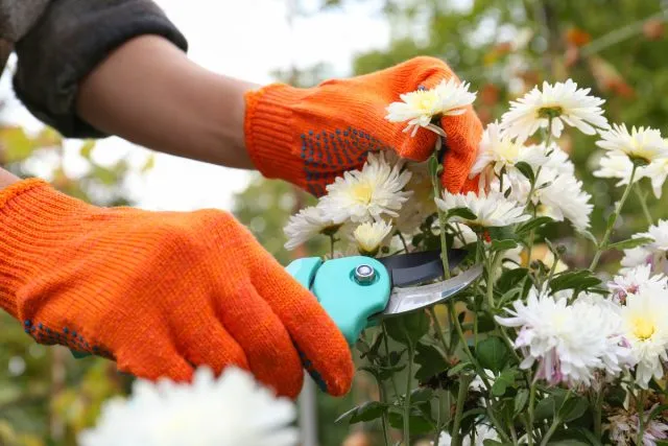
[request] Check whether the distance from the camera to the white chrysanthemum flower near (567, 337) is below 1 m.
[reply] Yes
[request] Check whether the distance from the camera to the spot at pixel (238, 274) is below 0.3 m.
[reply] No
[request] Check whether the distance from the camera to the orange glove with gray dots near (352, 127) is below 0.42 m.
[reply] No
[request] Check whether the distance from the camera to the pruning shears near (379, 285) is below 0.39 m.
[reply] No
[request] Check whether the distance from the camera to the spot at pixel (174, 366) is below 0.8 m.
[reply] Yes
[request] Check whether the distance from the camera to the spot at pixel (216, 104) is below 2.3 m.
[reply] Yes
